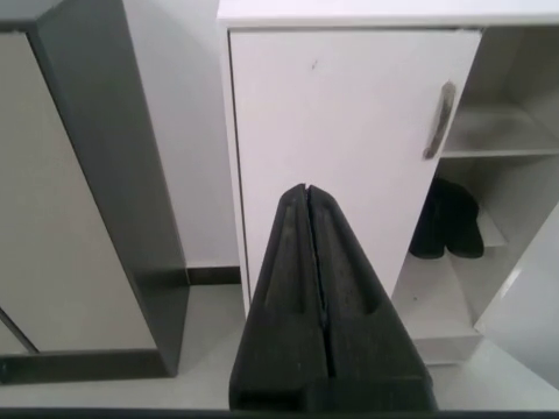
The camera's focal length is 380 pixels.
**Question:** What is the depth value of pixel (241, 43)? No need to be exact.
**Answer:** Approximately 391mm.

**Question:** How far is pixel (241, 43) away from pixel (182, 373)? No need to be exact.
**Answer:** Approximately 759mm.

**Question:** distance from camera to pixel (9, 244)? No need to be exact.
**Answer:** Approximately 559mm.

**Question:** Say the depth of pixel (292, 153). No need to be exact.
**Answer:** Approximately 473mm.

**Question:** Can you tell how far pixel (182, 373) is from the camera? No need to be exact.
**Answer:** Approximately 876mm.

